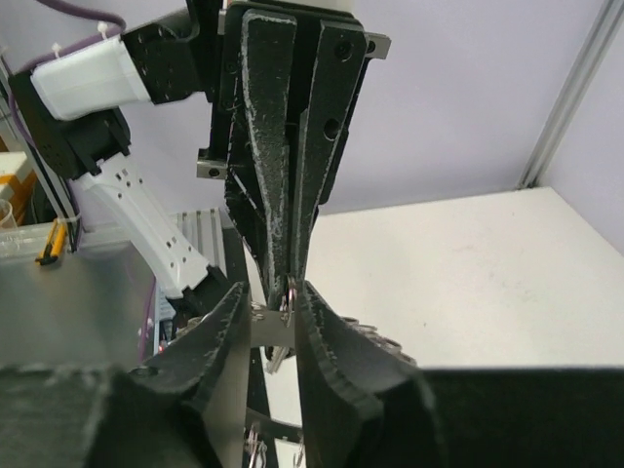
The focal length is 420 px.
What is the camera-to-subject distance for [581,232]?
0.880 meters

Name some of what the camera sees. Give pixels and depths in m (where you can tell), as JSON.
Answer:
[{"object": "grey plate", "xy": [272, 328], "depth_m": 0.184}, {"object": "silver key", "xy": [276, 360]}]

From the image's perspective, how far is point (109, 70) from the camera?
35.0cm

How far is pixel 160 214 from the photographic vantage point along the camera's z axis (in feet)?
1.784

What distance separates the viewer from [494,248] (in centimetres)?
83.7

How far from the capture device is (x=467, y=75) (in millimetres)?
790

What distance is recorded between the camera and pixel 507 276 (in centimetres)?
78.6

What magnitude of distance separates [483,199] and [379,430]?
3.187 feet

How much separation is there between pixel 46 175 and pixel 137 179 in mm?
326

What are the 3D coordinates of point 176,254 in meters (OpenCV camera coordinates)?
(-0.185, 0.029, 0.560)

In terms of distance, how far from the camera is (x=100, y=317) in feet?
2.237

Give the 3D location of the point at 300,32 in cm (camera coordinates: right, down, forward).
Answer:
(-0.5, -8.8, 18.4)

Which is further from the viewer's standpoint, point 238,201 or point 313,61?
point 238,201

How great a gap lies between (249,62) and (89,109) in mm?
302

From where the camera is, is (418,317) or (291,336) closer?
(291,336)

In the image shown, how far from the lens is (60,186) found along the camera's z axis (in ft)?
2.446

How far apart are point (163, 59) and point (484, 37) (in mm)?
632

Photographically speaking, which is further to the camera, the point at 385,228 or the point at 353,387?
the point at 385,228
